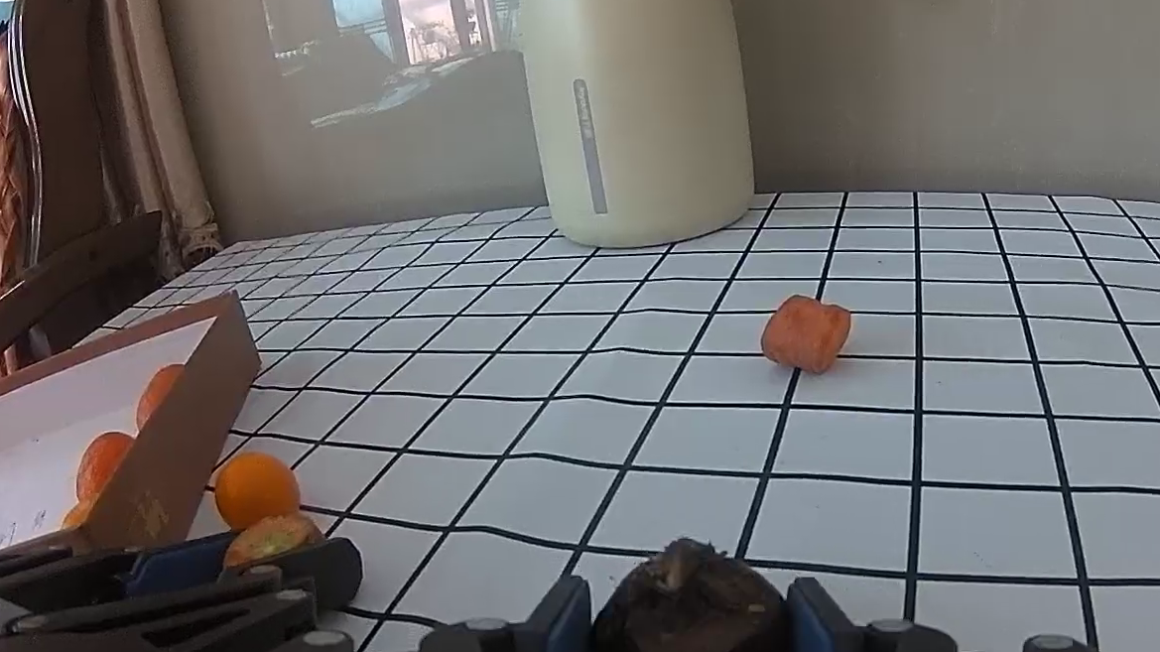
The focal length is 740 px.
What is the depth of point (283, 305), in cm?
44.6
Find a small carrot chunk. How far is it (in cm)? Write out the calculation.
Pixel: (808, 331)
Opposite edges: (766, 322), (844, 346)
Span in pixels = √((844 − 766)² + (346 − 322)²) = 82 px
Actual span ≈ 3.0 cm
Distance from the camera = focal length × actual span ÷ span in pixels = 740 × 3.0 ÷ 82 = 27.1 cm
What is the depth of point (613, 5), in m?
0.355
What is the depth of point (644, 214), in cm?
41.1
